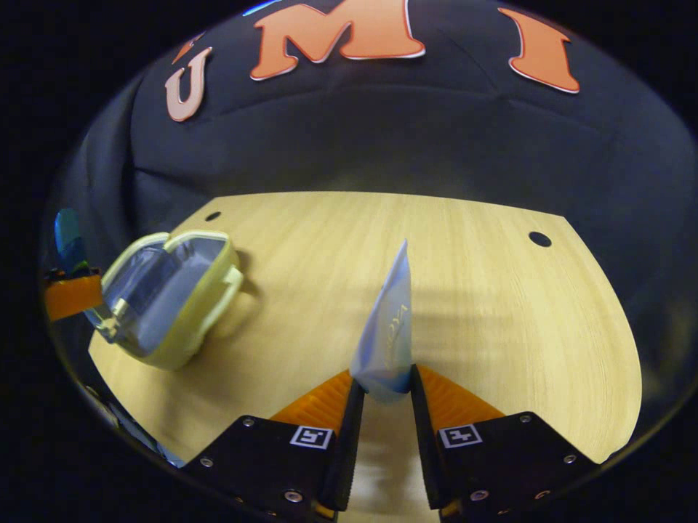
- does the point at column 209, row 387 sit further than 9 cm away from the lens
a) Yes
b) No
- a
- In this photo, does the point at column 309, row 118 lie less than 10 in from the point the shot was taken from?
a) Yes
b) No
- b
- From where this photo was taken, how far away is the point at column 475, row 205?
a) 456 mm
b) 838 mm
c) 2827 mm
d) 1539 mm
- a
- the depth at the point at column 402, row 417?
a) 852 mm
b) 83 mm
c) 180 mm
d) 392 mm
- c
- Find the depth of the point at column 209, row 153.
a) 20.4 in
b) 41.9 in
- a
